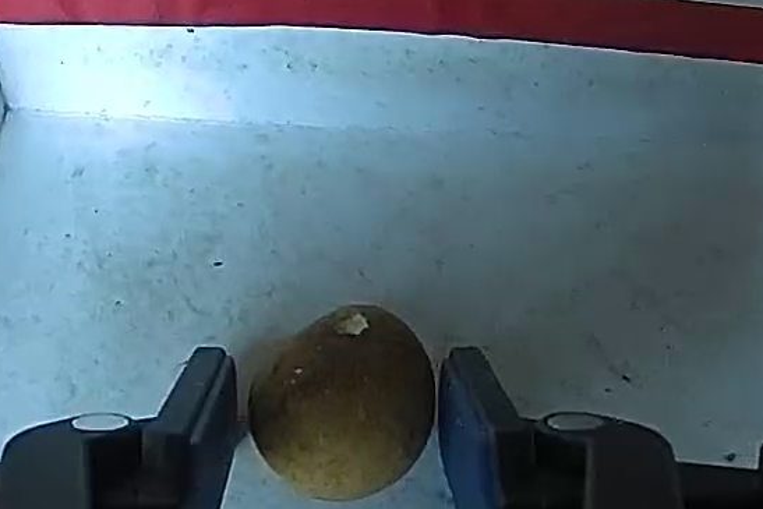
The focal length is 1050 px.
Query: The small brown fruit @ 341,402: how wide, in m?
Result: 0.029 metres.
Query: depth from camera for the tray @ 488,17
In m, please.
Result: 0.205 metres.
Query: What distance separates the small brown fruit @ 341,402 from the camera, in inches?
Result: 5.7 inches.
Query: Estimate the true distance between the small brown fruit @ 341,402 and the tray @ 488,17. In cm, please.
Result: 9.0 centimetres.
